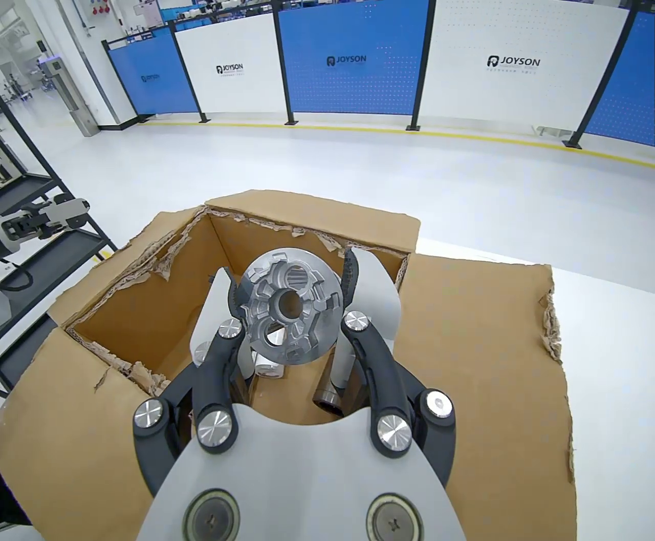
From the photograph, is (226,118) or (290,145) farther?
(226,118)

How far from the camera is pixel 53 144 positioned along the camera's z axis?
10.545 feet

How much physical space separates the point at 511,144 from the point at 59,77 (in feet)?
18.105

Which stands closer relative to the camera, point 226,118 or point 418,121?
point 418,121

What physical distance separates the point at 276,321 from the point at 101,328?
0.277 meters

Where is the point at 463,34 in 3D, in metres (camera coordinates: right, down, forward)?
(1.243, -1.871, 1.835)

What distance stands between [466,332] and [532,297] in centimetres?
6.8

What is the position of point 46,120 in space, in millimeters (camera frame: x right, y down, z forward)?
(-3804, -2044, 3240)

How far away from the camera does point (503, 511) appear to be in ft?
0.388

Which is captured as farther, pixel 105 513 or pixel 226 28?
pixel 226 28

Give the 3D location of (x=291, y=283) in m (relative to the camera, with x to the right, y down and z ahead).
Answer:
(-0.010, 0.010, 0.113)

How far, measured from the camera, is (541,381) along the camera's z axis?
15.5 cm

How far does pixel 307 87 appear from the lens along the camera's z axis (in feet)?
8.620

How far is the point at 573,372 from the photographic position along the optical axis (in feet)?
0.982

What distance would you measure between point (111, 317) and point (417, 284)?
0.338 meters

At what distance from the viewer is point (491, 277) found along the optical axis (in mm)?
221

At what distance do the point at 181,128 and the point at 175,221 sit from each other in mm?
3669

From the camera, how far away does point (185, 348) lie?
381 millimetres

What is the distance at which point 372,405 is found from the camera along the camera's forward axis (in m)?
0.066

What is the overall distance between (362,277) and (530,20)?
2.895 metres

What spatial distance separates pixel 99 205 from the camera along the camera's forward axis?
6.809 feet

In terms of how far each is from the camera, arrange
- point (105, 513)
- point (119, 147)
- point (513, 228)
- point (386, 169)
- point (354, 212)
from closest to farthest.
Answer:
point (105, 513)
point (354, 212)
point (513, 228)
point (386, 169)
point (119, 147)

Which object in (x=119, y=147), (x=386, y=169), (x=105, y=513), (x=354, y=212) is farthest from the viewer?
(x=119, y=147)
